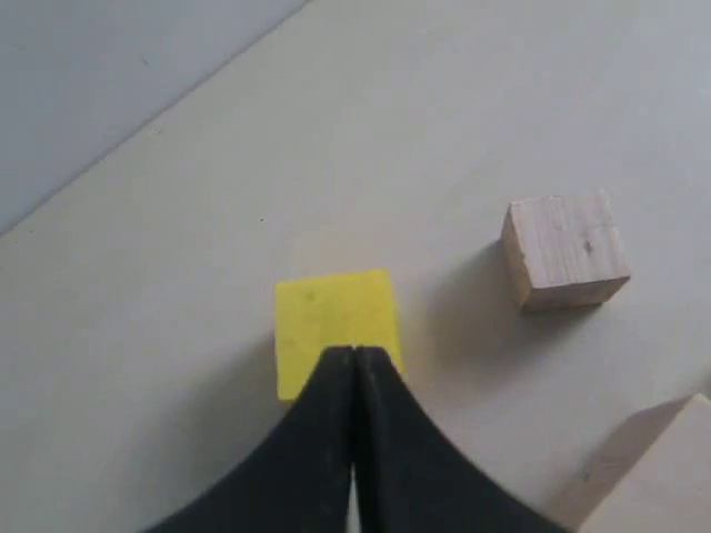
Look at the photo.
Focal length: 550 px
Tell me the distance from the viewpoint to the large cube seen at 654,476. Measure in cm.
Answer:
It's roughly 20.8 cm from the lens.
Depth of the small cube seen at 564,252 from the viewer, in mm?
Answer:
Close to 277 mm.
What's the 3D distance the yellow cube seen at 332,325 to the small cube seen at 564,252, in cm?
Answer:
Looks like 12.3 cm.
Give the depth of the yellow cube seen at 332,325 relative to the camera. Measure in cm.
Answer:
Roughly 26.9 cm.
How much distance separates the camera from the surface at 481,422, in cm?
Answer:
It's about 29.8 cm away.
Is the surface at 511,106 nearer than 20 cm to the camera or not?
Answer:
No.
